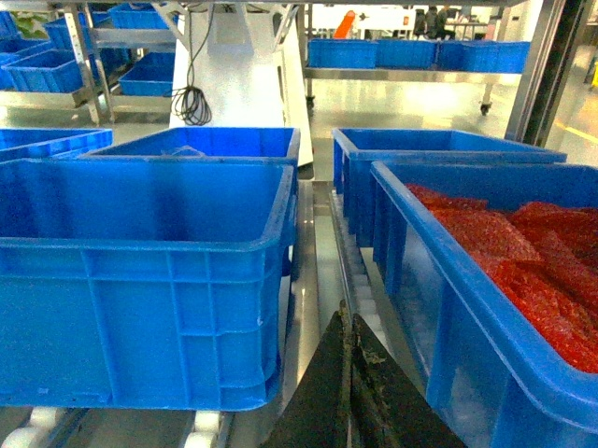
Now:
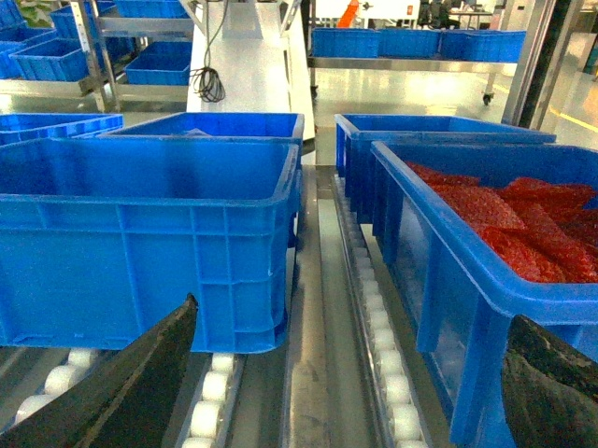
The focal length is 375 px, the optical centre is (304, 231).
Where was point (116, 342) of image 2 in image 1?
[85, 398]
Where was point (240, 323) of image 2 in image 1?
[226, 377]
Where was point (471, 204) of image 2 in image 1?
[480, 232]
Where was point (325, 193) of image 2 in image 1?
[322, 210]
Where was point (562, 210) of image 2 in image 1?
[577, 236]
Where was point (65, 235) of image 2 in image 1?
[24, 283]
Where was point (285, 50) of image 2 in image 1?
[279, 66]
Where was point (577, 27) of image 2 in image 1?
[583, 40]
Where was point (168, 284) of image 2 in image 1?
[144, 335]
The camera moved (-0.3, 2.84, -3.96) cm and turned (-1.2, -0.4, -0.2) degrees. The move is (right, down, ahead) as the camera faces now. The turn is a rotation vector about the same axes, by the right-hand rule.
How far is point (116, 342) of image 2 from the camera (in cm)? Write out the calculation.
Same point in image 1: (85, 398)
Lens distortion: small
With the camera's turn undone = (85, 398) rotated by (1.2, 0.4, 0.2) degrees = (90, 387)
Parallax in y = 387 - 342 = 45 px
Pixels from centre = 387 - 231 = 156 px
Depth = (focal length × move down - pixels from centre × move ahead) / parallax = (375 × 2.84 - 156 × (-3.96)) / 45 = (1065 - (-617.76)) / 45 = 1682.76 / 45 = 37.4 cm
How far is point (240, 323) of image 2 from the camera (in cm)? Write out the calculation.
Same point in image 1: (226, 377)
Lens distortion: small
With the camera's turn undone = (226, 377) rotated by (1.2, 0.4, 0.2) degrees = (229, 368)
Parallax in y = 368 - 323 = 45 px
Pixels from centre = 368 - 231 = 137 px
Depth = (focal length × move down - pixels from centre × move ahead) / parallax = (375 × 2.84 - 137 × (-3.96)) / 45 = (1065 - (-542.52)) / 45 = 1607.52 / 45 = 35.7 cm
